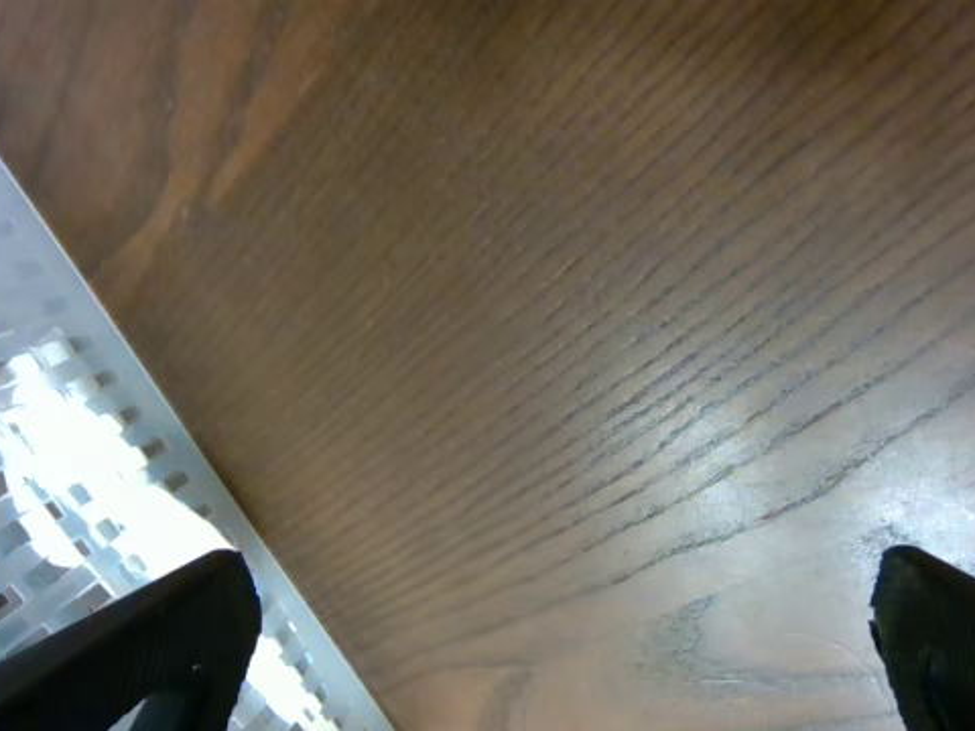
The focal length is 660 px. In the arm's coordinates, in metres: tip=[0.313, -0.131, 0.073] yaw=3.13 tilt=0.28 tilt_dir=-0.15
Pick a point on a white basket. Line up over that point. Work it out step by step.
White basket: at (68, 496)
Spot straight below the gripper: (645, 375)
Error right in the image ≈ -0.166 m
Error up in the image ≈ -0.044 m
Image right, in the arm's axes = (cos(yaw), sin(yaw)) = (cos(3.13), sin(3.13)) = (-1.000, 0.012)
Image up, in the arm's axes = (-sin(yaw), cos(yaw)) = (-0.012, -1.000)
Move = error right × image right + error up × image up = -0.166 × (-1.000, 0.012) + (-0.044) × (-0.012, -1.000) = (0.167, 0.042) m
Target = tip + move = (0.313, -0.131) + (0.167, 0.042) = (0.480, -0.089) m
Length of the move = √(0.167² + 0.042²) = 0.172 m
Already lined up (within 0.02 m)? 0.172 ≥ 0.02, so no
